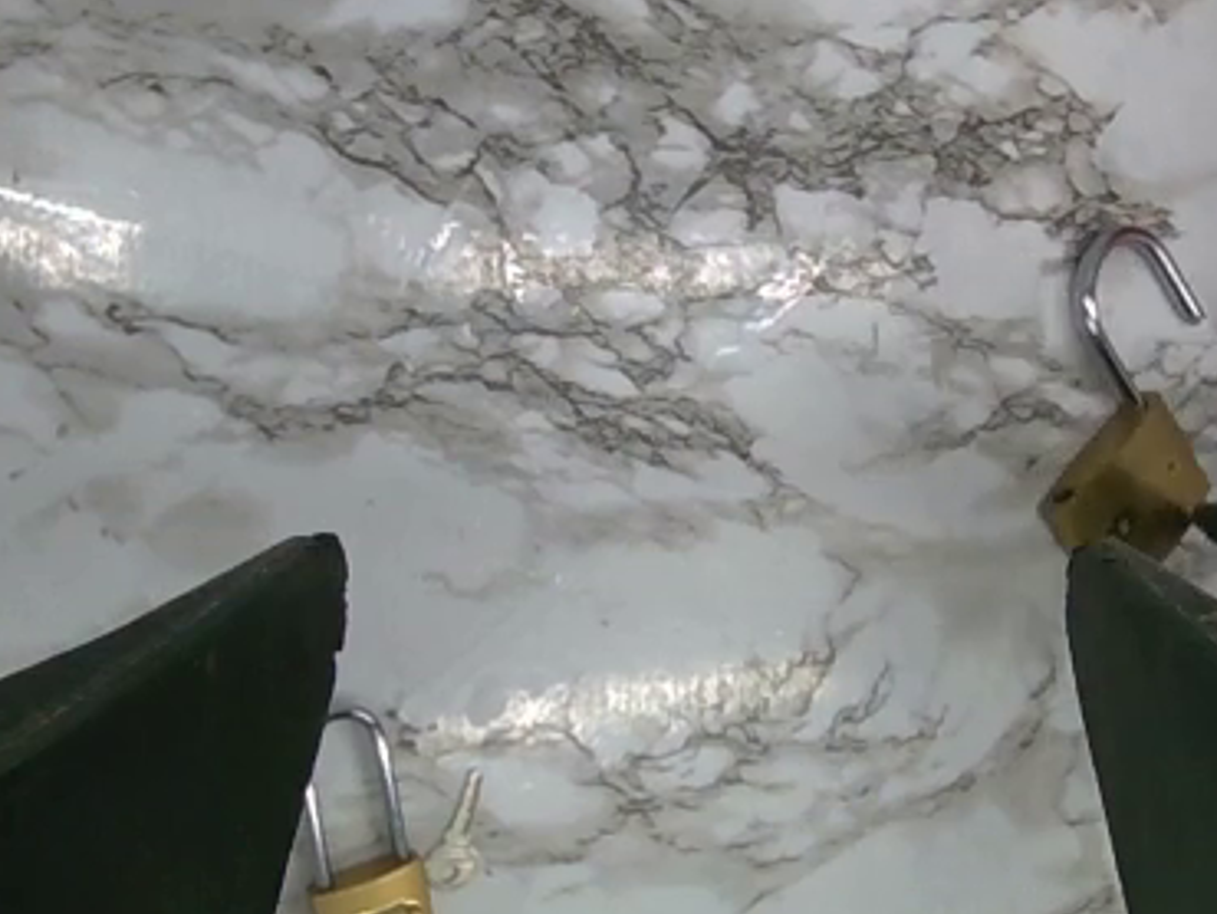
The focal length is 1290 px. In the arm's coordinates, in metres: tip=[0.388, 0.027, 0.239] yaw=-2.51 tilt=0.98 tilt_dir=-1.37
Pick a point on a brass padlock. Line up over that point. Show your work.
Brass padlock: pixel (370, 905)
Where the gripper would land: (290, 462)
Offset right in the picture ≈ 0.017 m
Offset up in the picture ≈ -0.119 m
Picture right, in the arm's axes = (cos(yaw), sin(yaw)) = (cos(-2.51), sin(-2.51)) = (-0.807, -0.590)
Picture up, in the arm's axes = (-sin(yaw), cos(yaw)) = (0.590, -0.807)
Move = offset right · picture right + offset up · picture up = 0.017 · (-0.807, -0.590) + (-0.119) · (0.590, -0.807) = (-0.084, 0.086) m
Goal = tip + move = (0.388, 0.027) + (-0.084, 0.086) = (0.304, 0.113) m
Distance to move = √((-0.084)² + 0.086²) = 0.120 m
Lined up already (within 0.02 m)? 0.120 ≥ 0.02, so no
